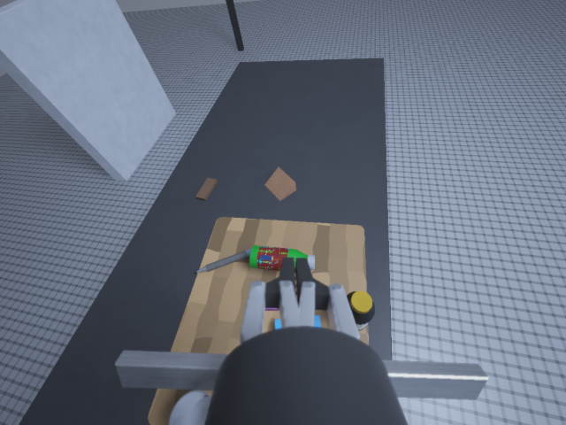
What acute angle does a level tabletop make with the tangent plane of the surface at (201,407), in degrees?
0
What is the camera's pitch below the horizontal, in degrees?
55
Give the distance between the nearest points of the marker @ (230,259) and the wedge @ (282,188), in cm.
15
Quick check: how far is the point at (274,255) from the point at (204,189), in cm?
31
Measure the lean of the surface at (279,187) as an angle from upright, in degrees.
58
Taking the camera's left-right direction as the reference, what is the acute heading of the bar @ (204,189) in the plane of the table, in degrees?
72
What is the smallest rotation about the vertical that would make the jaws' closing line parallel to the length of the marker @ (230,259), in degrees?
21
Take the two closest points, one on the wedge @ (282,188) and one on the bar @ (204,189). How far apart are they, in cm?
14
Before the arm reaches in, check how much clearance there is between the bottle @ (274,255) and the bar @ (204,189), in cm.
22
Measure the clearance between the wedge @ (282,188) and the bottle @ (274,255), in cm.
15
